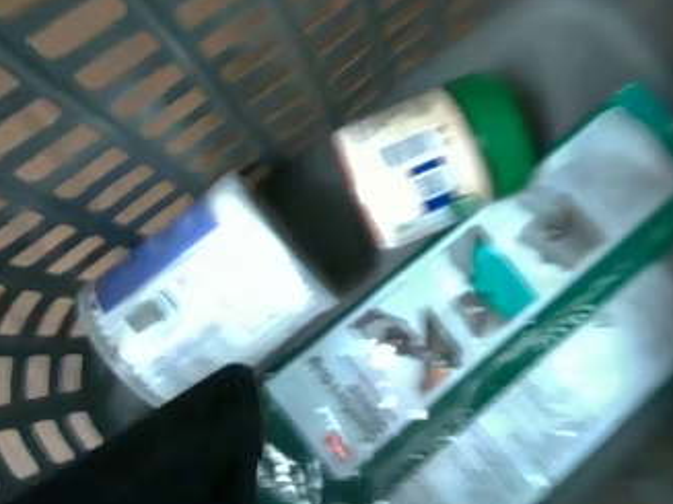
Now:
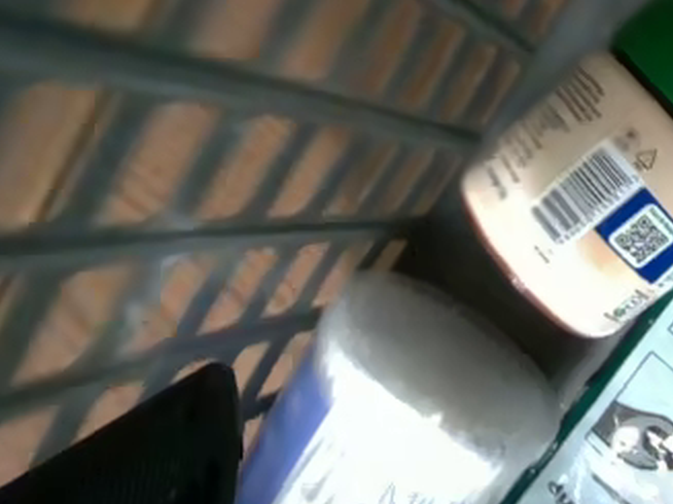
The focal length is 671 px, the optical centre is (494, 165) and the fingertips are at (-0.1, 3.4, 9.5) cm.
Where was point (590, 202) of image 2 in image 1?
[413, 154]
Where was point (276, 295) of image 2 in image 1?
[201, 155]
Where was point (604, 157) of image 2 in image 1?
[427, 134]
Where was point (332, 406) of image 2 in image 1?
[216, 227]
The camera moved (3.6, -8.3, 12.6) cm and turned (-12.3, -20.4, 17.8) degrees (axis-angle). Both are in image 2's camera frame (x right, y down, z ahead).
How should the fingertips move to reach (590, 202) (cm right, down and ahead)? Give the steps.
Match in image 1: (413, 154)
Lens distortion: small
Without the rotation = (413, 154) rotated by (12.3, 20.4, -17.8) degrees = (630, -5)
Shift in y = -5 - 202 = -207 px
Pixels from centre = -5 - 165 = -170 px
Depth = (focal length × move down - pixels from centre × move ahead) / shift = (671 × (-8.3) - (-170) × 12.6) / (-207) = (-5569.3 - (-2142)) / (-207) = -3427.3 / (-207) = 16.6 cm
Right of the camera = (x - centre x) × depth / focal length = (590 - 494) × 16.6 / 671 = 2.4 cm
Down from the camera = (y - centre y) × depth / focal length = (202 - 165) × 16.6 / 671 = 0.9 cm
Offset = (right, down, depth) - fingertips = (2.4, 0.9, 16.6) - (-0.1, 3.4, 9.5) = (2.5, -2.5, 7.1) cm
Between the fingers? no
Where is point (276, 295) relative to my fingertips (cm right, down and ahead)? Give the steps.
Match in image 1: (201, 155)
Lens distortion: small
Without the rotation = (201, 155) rotated by (12.3, 20.4, -17.8) degrees = (440, 65)
Shift in y = 65 - 295 = -230 px
Pixels from centre = 65 - 165 = -100 px
Depth = (focal length × move down - pixels from centre × move ahead) / shift = (671 × (-8.3) - (-100) × 12.6) / (-230) = (-5569.3 - (-1260)) / (-230) = -4309.3 / (-230) = 18.7 cm
Right of the camera = (x - centre x) × depth / focal length = (276 - 494) × 18.7 / 671 = -6.1 cm
Down from the camera = (y - centre y) × depth / focal length = (295 - 165) × 18.7 / 671 = 3.6 cm
Offset = (right, down, depth) - fingertips = (-6.1, 3.6, 18.7) - (-0.1, 3.4, 9.5) = (-6.0, 0.2, 9.2) cm
Between the fingers? no
